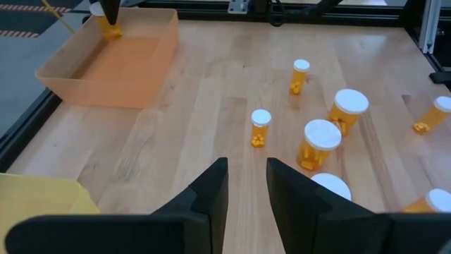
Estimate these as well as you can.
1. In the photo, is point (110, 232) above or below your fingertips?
Below.
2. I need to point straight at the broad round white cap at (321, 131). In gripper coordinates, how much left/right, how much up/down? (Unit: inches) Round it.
Right: 4 inches, down: 2 inches.
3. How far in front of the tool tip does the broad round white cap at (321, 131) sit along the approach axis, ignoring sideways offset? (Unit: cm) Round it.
17 centimeters.
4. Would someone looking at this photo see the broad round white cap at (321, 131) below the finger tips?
No.
